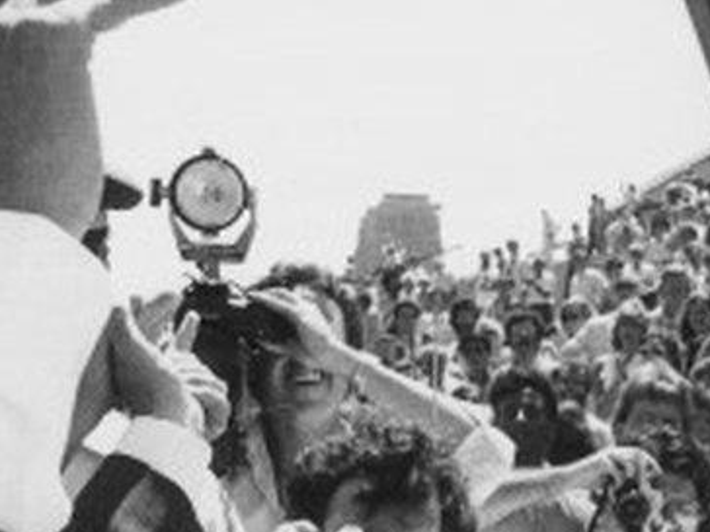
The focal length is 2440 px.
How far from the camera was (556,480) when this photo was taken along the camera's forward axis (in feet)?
13.2

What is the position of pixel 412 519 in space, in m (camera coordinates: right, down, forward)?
(0.07, 0.32, 3.08)

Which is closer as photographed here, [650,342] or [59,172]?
[59,172]

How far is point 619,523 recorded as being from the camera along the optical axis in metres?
3.97

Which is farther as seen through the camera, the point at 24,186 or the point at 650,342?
the point at 650,342

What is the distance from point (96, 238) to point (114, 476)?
643 mm

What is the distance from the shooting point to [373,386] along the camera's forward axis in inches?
161

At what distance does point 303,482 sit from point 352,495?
0.10m

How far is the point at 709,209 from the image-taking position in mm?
22457

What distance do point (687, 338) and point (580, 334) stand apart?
495mm

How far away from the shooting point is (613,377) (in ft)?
28.6

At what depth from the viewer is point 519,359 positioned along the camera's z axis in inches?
358

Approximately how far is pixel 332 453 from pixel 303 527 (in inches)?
7.2

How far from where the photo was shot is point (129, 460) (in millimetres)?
1765

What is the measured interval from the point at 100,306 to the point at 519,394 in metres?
4.77

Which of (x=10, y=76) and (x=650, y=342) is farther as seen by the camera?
(x=650, y=342)

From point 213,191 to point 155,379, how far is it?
1.32 meters

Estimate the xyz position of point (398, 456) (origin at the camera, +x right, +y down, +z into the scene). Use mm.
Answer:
(56, 243, 3102)

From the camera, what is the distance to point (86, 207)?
3.29 feet

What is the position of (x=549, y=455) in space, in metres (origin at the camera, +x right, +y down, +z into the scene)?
(0.44, 0.43, 5.57)

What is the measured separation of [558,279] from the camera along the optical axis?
66.1 ft
